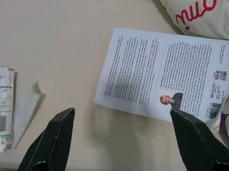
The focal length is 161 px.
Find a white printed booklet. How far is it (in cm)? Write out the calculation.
Position in the image: (165, 77)
Opposite edges: (158, 119), (172, 34)
Span in pixels = sqrt((172 - 158)^2 + (119 - 34)^2) = 86 px
Real span ≈ 13.6 cm
Distance from the camera = focal length * real span / span in pixels = 161 * 13.6 / 86 = 25.5 cm
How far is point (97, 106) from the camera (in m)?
0.263
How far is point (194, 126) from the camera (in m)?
0.082
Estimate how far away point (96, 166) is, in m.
0.254
